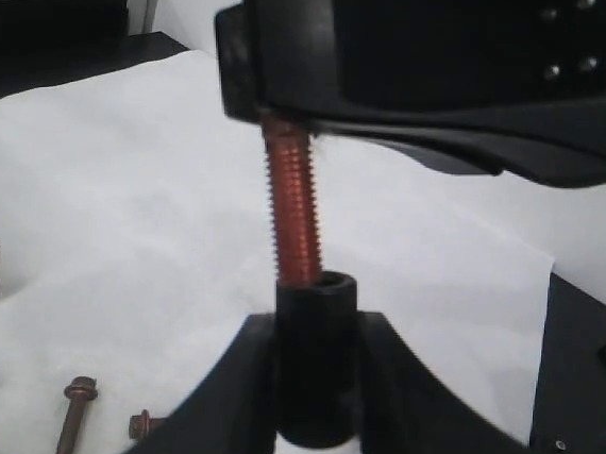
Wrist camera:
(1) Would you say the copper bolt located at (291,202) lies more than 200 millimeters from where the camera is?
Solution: no
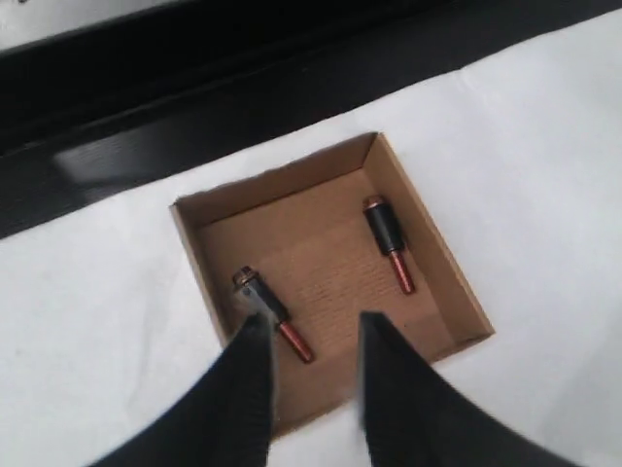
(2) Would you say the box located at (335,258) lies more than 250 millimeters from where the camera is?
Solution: yes
